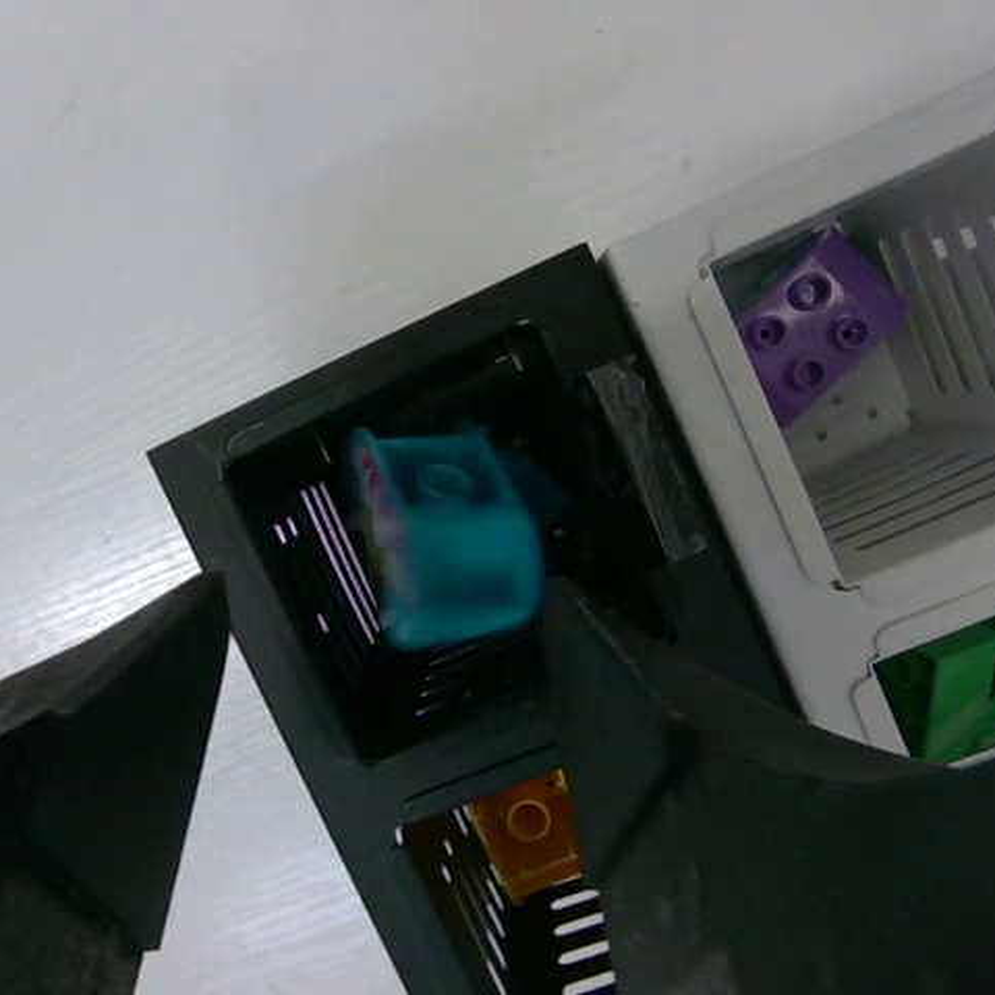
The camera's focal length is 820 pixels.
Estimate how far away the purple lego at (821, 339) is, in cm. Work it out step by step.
Physical span: about 3.3 cm
Opposite edges: (771, 284), (849, 370)
Span in pixels = sqrt((849 - 771)^2 + (370 - 284)^2) = 116 px
Distance = focal length * physical span / span in pixels = 820 * 3.3 / 116 = 23.3 cm
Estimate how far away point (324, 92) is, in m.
0.296
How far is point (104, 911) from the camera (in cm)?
9.5
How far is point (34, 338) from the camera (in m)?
0.315
